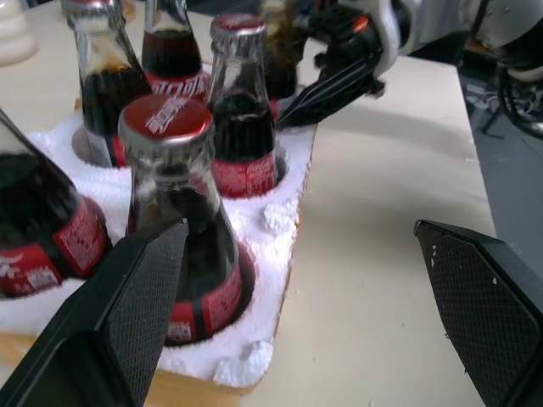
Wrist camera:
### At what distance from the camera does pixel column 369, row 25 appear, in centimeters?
It's roughly 24 centimeters from the lens.

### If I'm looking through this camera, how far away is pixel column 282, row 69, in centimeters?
Maybe 23 centimeters.

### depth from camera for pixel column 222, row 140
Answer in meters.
It's 0.19 meters away.

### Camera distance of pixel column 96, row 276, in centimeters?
7 centimeters or so.

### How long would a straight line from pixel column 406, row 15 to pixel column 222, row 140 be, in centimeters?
About 17 centimeters.

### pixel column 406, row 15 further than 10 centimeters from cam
yes

